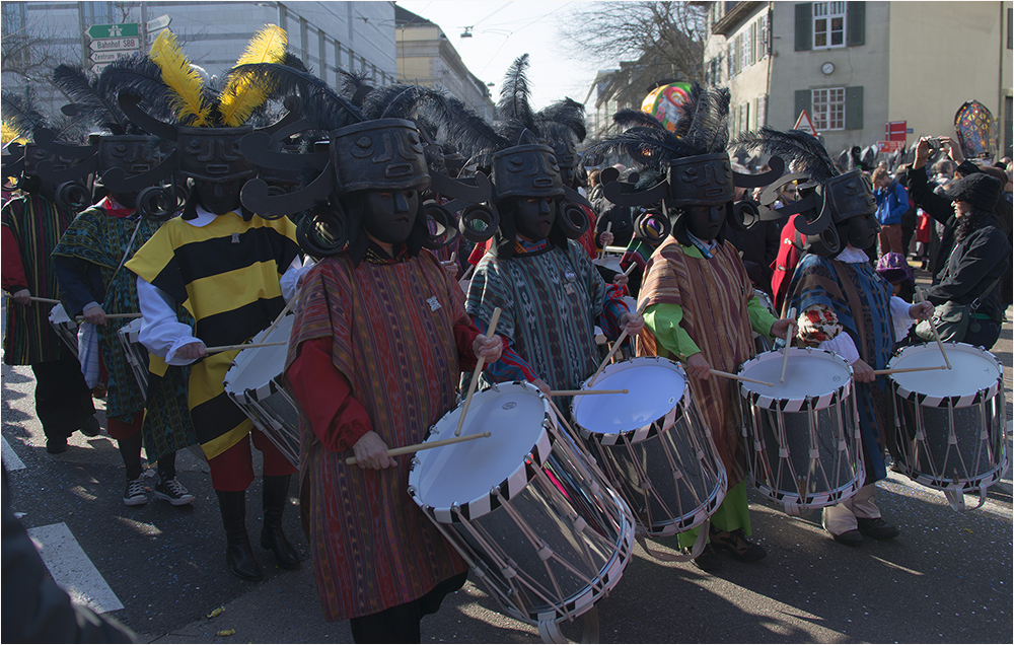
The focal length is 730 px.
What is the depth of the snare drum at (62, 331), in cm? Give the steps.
Opposite edges: (57, 300), (77, 358)
True size ≈ 40.4 cm
Apparent size = √((77 − 57)² + (358 − 300)²) = 61 px
Depth = focal length × true size / apparent size = 730 × 40.4 / 61 = 483.5 cm
